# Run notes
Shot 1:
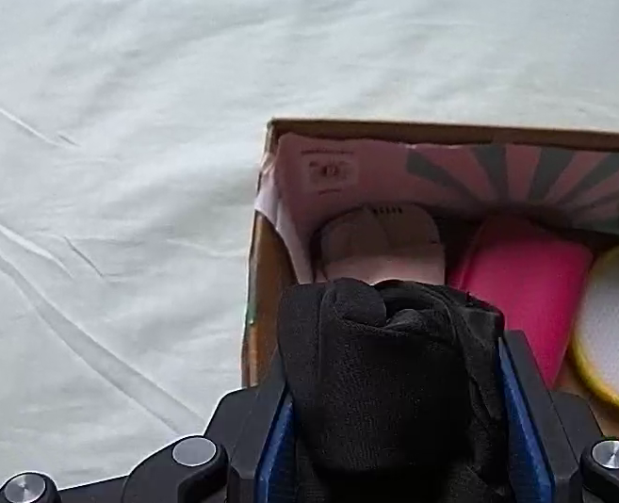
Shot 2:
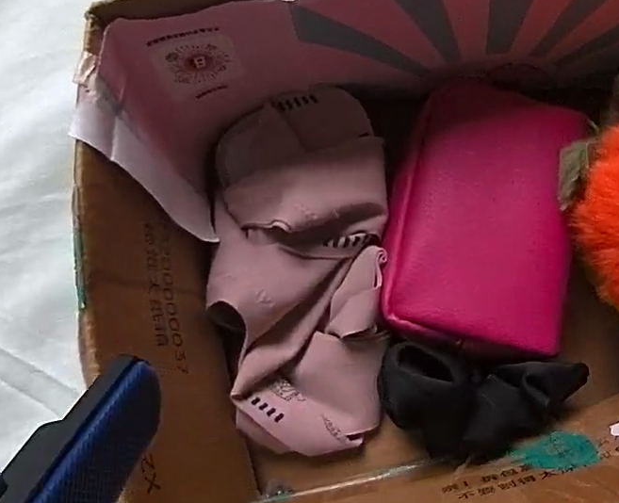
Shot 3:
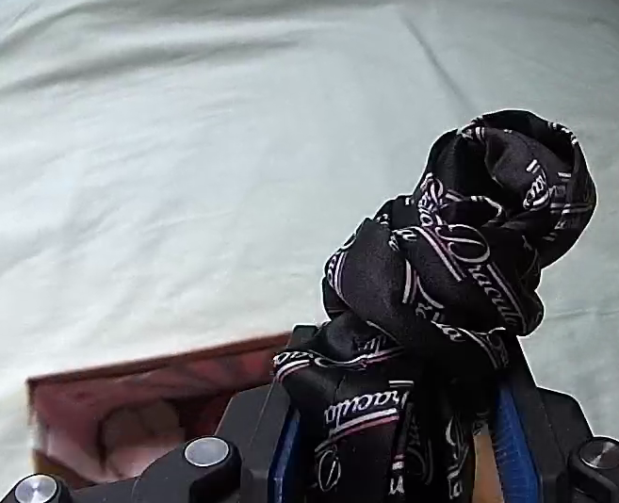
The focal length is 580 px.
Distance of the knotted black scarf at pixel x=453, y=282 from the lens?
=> 0.093 metres.
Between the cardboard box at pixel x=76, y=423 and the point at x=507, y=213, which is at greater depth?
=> The cardboard box at pixel x=76, y=423.
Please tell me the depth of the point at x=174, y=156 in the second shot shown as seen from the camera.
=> 0.204 metres.
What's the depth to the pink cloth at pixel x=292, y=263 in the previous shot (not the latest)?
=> 0.206 metres.
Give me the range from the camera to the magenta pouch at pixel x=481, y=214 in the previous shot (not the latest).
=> 0.191 metres.
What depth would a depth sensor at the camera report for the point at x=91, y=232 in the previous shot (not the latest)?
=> 0.150 metres.
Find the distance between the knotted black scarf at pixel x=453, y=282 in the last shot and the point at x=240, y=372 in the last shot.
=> 0.288 metres.
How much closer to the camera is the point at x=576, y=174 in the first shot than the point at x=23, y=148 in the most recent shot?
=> 0.255 metres.
